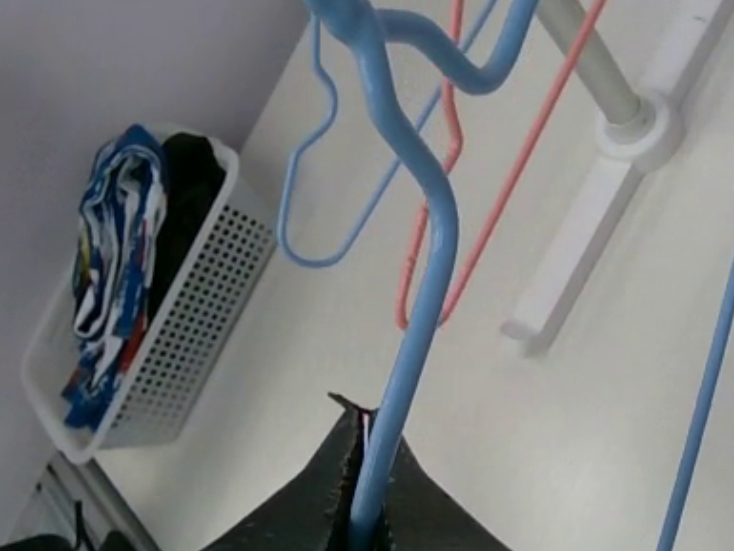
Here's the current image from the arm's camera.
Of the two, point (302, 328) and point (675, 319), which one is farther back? point (302, 328)
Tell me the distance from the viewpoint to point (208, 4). 92.6 cm
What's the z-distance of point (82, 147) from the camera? 88.4 cm
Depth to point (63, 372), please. 89.6 cm
